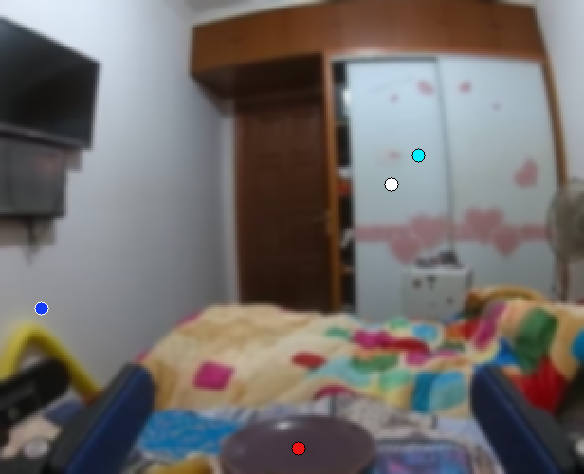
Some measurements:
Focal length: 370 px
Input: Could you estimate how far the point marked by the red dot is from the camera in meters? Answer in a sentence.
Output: The distance from the camera to the point marked by the red dot comes out to 0.44 m.
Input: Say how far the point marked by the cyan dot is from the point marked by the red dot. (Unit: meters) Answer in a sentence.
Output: The point marked by the cyan dot and the point marked by the red dot are 2.09 m apart.
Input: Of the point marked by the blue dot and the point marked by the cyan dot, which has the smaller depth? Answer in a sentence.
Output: Weighing the point marked by the blue dot against the point marked by the cyan dot for camera distance, the nearer is the point marked by the blue dot.
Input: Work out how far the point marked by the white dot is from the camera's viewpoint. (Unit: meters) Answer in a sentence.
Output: In this image, the depth of the point marked by the white dot is roughly 2.26 m.
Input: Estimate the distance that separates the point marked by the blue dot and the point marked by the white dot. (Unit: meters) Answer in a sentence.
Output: The segment joining the point marked by the blue dot and the point marked by the white dot has a length of 2.02 m.
